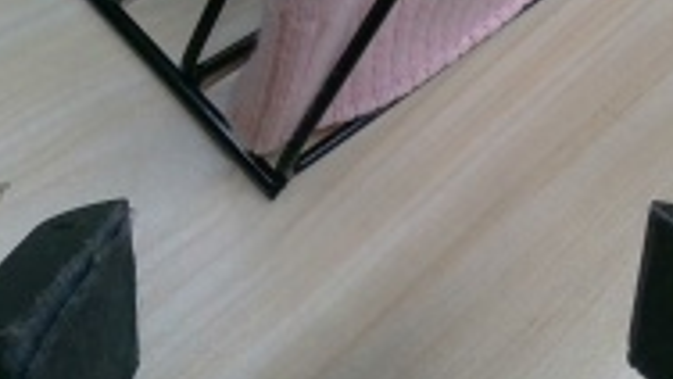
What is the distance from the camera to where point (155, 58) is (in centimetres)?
17.8

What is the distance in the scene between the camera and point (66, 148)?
0.168m

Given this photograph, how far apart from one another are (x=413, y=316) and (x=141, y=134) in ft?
0.236

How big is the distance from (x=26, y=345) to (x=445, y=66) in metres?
0.134

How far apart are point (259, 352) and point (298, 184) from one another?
0.039m

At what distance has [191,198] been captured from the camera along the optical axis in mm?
168

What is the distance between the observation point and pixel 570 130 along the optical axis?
19.2 cm

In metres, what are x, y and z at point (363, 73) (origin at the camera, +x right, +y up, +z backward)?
(0.005, 0.024, -0.161)

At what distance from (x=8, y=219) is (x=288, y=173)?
5.9 centimetres

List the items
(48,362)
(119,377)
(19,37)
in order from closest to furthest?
(48,362)
(119,377)
(19,37)

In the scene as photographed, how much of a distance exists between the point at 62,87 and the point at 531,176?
0.110 metres

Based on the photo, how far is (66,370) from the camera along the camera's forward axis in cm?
7.6

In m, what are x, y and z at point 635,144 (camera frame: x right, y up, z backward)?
(0.073, 0.011, -0.193)

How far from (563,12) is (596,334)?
89 millimetres

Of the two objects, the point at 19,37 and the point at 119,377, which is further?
the point at 19,37

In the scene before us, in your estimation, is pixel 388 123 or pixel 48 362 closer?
pixel 48 362

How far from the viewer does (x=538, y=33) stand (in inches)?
8.07

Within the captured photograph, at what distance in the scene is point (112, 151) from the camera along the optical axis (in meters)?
0.170

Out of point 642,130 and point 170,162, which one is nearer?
point 170,162

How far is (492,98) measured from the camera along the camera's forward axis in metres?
0.193

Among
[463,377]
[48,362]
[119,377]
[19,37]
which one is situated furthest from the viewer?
[19,37]

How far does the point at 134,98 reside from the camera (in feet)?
0.580

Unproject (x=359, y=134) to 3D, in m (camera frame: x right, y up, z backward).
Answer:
(0.005, 0.013, -0.182)
